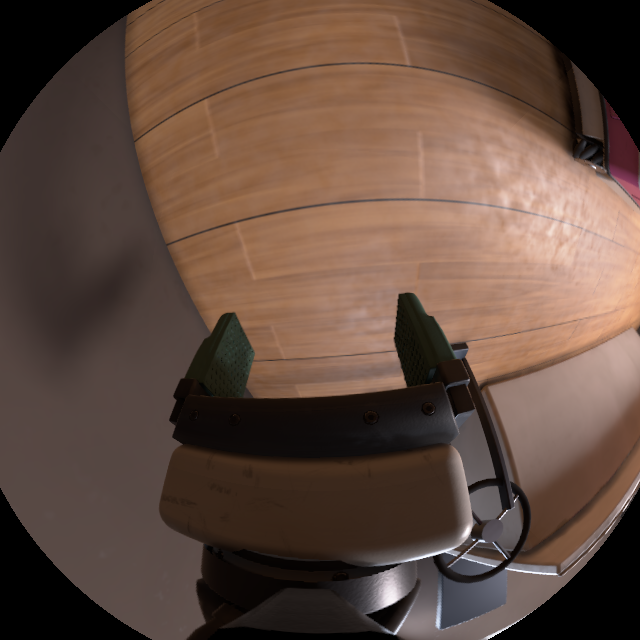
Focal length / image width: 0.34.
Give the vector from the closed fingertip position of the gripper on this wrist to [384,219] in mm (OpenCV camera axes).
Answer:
(125, -197, 245)

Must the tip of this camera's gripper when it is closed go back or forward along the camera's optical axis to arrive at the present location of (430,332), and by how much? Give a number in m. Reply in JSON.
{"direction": "back", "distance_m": 0.045}

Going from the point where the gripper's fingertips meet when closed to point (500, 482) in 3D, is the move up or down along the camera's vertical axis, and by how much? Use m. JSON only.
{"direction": "down", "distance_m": 0.387}

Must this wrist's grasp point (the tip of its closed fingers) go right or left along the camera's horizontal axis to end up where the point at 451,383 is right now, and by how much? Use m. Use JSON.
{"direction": "right", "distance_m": 0.048}

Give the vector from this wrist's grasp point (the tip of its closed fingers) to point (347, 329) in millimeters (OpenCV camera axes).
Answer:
(73, 21, 432)

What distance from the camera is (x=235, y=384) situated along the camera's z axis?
113mm

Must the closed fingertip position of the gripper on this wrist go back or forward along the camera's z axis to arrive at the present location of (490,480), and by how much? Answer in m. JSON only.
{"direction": "forward", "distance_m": 0.171}

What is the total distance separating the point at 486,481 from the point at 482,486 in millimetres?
16

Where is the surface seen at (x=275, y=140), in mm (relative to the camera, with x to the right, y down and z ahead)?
(-78, -313, 283)

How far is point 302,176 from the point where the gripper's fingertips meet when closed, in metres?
0.328

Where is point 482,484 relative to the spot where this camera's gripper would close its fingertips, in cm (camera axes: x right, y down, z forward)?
(38.3, 38.2, 17.2)

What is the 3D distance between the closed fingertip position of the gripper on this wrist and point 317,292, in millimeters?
367

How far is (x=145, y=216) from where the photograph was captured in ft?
1.080

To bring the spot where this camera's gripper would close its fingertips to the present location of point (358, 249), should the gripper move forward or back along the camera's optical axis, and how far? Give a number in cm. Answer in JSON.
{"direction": "forward", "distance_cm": 29.0}

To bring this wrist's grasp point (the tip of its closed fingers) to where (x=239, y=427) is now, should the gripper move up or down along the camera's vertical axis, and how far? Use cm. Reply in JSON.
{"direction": "down", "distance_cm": 3.0}

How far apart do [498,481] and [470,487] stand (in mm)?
82

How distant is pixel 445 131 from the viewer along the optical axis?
0.797ft

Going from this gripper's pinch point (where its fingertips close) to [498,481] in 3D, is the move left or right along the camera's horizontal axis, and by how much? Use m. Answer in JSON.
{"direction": "right", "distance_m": 0.430}

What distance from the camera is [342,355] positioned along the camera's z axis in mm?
631
